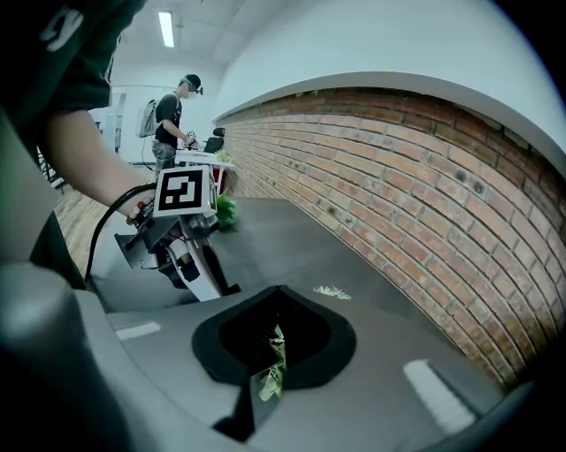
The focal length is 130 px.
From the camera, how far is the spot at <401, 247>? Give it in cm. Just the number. 37.5
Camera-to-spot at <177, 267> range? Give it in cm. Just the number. 12.7
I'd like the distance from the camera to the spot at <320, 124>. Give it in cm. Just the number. 60.3
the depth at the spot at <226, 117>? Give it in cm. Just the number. 205.2
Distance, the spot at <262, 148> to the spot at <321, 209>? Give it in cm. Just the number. 80.4
